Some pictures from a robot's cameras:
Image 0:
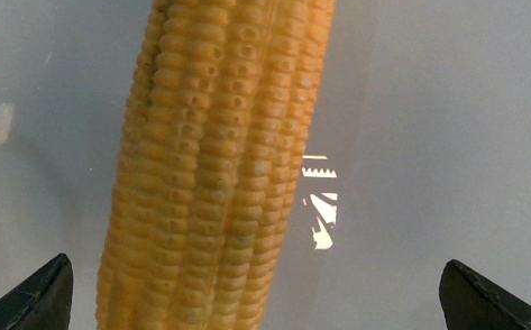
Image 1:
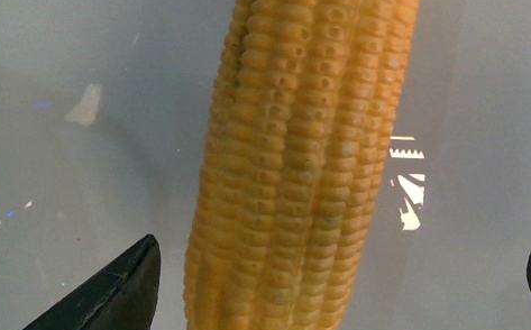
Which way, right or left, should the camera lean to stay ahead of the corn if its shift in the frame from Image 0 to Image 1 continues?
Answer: Right.
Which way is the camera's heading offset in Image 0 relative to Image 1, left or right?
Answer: Right.
